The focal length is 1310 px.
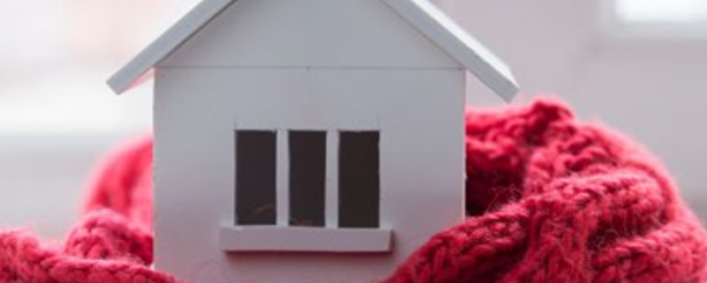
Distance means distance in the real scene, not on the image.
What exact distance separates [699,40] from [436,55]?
677 mm

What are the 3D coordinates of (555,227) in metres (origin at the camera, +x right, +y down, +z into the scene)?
(0.07, 0.03, 0.44)

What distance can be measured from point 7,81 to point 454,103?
2.44ft

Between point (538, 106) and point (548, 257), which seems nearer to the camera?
point (548, 257)

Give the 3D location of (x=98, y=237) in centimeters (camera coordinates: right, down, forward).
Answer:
(-9, 3, 47)

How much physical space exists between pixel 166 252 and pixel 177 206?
2cm

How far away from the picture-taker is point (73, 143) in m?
1.07

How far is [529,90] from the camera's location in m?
1.05

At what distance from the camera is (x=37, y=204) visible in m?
1.07

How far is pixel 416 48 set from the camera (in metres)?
0.45

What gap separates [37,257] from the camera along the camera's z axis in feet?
1.45

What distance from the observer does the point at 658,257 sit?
465 millimetres

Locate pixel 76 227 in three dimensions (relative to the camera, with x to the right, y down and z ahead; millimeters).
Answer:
(-103, 32, 482)

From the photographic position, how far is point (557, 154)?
0.53 m

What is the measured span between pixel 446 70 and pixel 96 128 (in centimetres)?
71

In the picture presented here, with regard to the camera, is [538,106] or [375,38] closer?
[375,38]

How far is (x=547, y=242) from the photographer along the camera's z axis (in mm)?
441

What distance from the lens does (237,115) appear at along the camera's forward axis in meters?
0.45

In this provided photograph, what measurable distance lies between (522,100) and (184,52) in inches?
23.4
